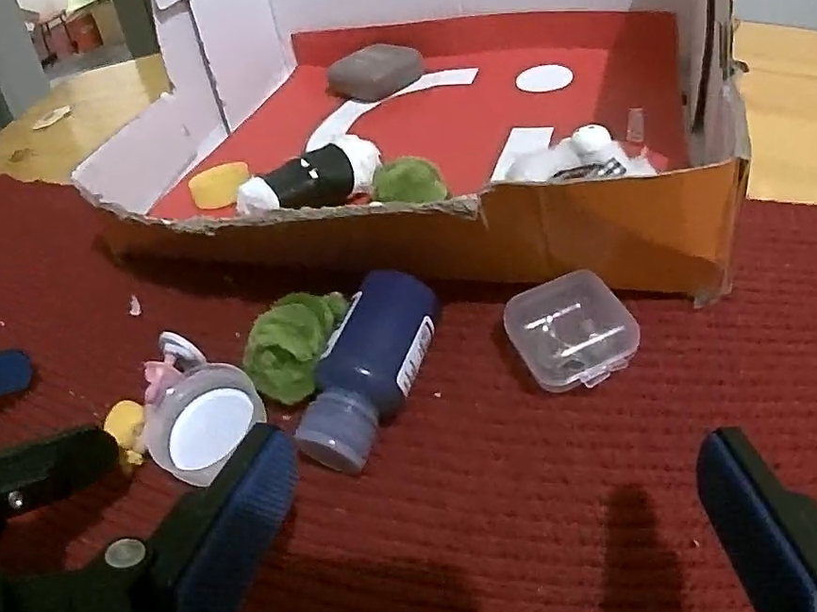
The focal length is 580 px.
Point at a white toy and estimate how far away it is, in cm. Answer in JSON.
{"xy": [574, 157], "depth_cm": 21.1}
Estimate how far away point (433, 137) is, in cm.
26.8
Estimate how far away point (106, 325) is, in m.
0.204
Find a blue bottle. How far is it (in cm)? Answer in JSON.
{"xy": [371, 369], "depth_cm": 14.7}
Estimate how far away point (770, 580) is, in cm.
7.4
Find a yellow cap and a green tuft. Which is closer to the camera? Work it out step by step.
Yellow cap: at (217, 185), depth ≈ 24.0 cm
Green tuft: at (410, 180), depth ≈ 20.4 cm
Comparison: 20.4 < 24.0
Answer: green tuft
